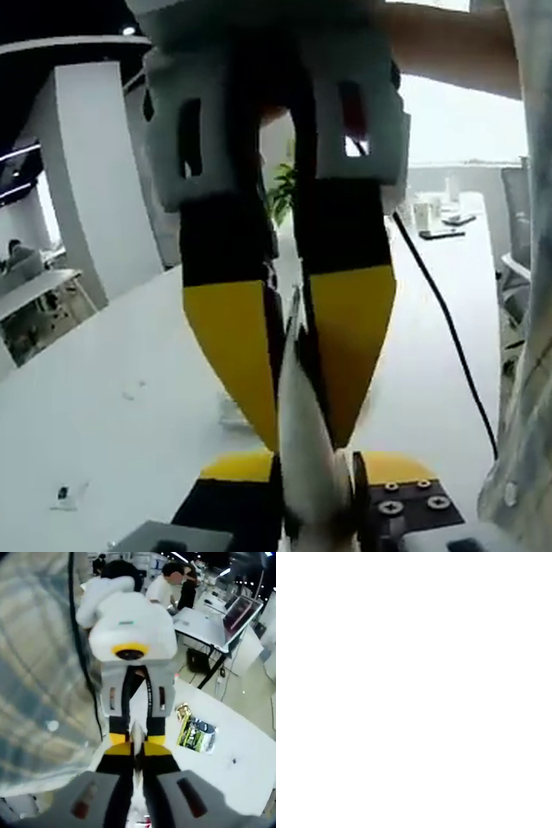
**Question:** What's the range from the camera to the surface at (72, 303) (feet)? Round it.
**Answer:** 11

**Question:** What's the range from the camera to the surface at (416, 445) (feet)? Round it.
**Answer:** 1

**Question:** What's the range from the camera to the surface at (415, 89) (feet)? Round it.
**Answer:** 6

